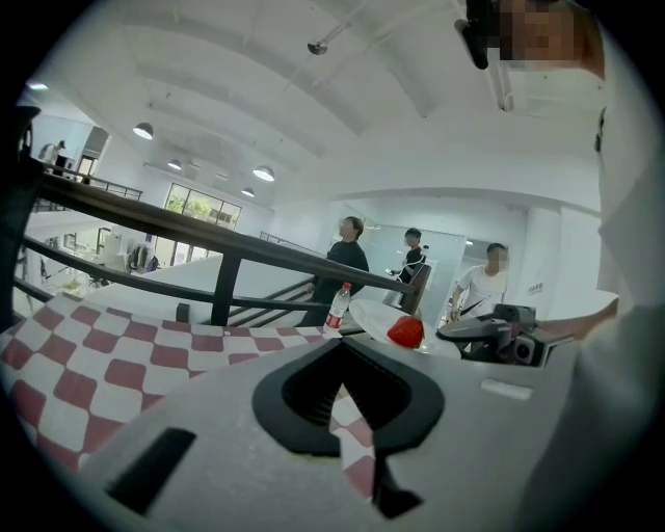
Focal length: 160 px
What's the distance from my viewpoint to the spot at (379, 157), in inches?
93.0 in
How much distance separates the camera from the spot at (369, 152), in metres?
2.571 m
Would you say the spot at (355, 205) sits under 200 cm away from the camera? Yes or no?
no
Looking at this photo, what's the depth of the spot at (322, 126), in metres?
2.830 m
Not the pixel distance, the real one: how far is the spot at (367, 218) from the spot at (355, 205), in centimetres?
60.6 cm
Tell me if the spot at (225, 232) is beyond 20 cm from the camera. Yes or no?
yes
